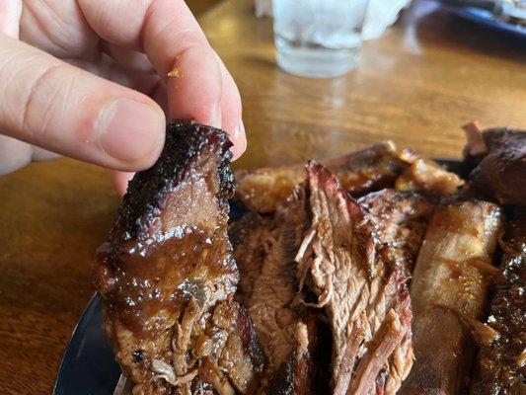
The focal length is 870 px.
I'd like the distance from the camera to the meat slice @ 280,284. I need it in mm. around 296 millimeters
